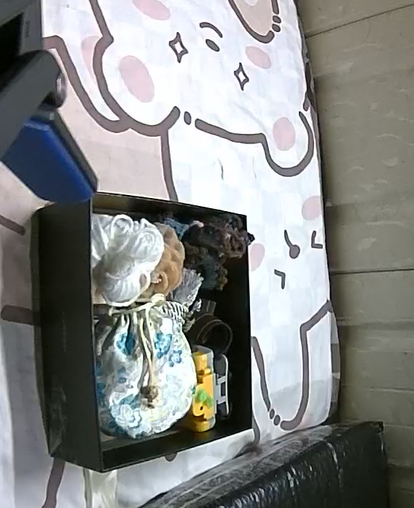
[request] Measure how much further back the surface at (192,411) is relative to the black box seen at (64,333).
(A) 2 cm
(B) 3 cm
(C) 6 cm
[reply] (C) 6 cm
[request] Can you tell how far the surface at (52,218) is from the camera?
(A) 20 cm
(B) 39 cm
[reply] (B) 39 cm
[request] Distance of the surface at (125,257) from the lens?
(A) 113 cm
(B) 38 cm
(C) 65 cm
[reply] (B) 38 cm
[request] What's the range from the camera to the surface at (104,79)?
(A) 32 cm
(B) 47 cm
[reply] (B) 47 cm
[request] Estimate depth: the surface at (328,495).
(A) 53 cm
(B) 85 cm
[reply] (A) 53 cm
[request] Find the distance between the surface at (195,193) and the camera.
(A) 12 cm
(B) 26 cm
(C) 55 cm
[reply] (C) 55 cm
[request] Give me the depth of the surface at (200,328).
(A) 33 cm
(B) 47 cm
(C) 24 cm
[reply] (B) 47 cm
